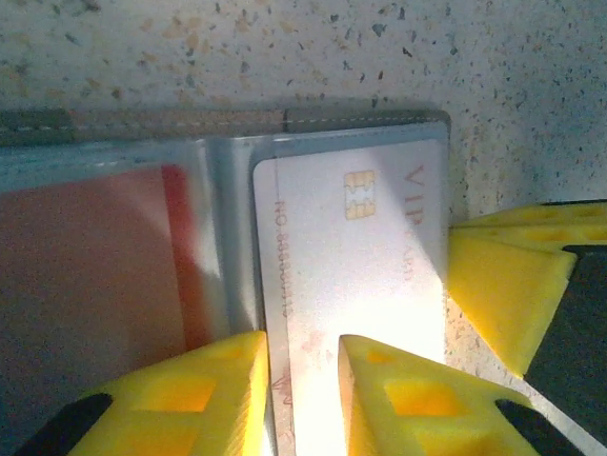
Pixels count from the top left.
Measured directly from the gripper's fingertips, is the card holder at column 109, row 258 at most 1.1in away?
no

Is the gripper located left or right of the whitish VIP credit card at column 352, row 230 in the camera view?
left

In which vertical direction, as seen in the image, should the gripper move to get farther from the whitish VIP credit card at column 352, row 230?
down

